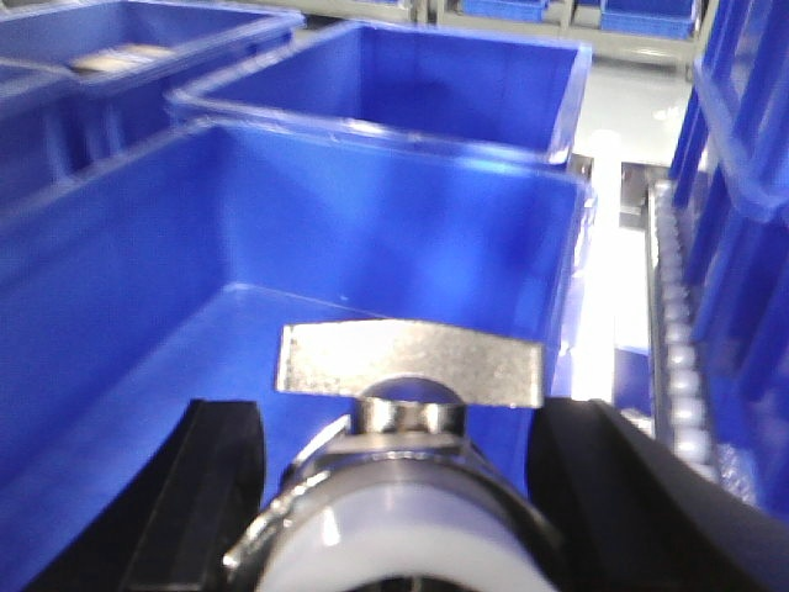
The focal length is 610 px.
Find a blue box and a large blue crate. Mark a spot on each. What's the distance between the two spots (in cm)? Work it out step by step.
Blue box: pixel (154, 276), depth ~ 47.0 cm
Large blue crate: pixel (445, 91), depth ~ 89.0 cm
Difference across the image ~ 37.1 cm
Depth difference = 89.0 - 47.0 = 42.0 cm
Straight-line distance = sqrt(difference across the image**2 + depth difference**2) = sqrt(37.1**2 + 42.0**2) = 56.0 cm
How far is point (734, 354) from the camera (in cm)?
51.5
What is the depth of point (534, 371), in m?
0.113
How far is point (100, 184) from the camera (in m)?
0.401
